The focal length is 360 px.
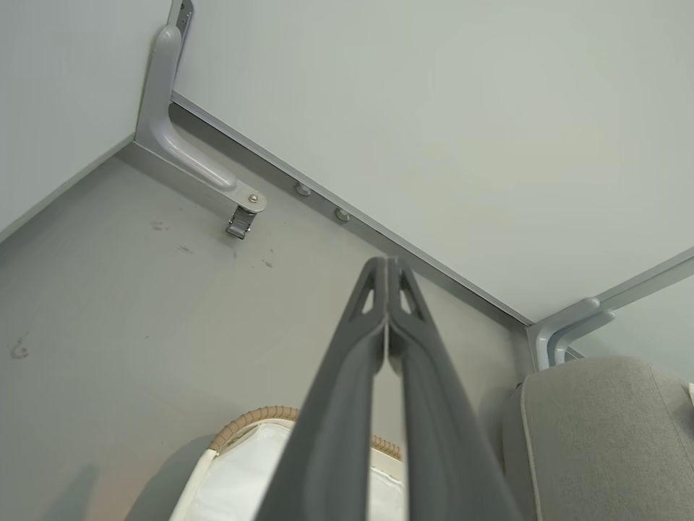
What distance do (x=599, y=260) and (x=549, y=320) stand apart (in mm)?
210

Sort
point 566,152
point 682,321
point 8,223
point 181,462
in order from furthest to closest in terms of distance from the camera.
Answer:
point 682,321, point 566,152, point 181,462, point 8,223

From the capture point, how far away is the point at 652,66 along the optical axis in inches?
16.54

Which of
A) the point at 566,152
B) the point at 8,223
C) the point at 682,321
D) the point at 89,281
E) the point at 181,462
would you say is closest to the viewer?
the point at 8,223

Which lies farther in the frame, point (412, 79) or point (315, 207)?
point (315, 207)

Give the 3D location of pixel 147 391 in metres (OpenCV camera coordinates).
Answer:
(-0.237, 0.157, 0.441)

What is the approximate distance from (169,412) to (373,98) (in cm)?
51.6

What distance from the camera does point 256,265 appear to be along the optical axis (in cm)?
61.2

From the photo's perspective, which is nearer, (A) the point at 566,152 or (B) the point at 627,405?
(B) the point at 627,405

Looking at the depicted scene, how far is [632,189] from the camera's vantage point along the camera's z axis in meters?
0.555

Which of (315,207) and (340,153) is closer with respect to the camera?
(340,153)

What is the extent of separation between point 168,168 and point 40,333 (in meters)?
0.318

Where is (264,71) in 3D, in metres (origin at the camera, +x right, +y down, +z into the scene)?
(-0.128, -0.295, 0.547)

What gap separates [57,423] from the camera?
1.254ft

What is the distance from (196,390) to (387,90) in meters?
0.502

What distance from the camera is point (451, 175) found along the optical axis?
610 millimetres

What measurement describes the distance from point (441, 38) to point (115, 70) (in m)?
0.401

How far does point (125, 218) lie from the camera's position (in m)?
0.534

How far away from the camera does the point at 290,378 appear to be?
541 mm

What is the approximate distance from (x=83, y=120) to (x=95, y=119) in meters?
0.020

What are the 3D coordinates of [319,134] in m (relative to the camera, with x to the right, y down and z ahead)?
(-0.044, -0.218, 0.606)

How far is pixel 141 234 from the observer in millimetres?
536

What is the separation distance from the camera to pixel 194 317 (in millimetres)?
515
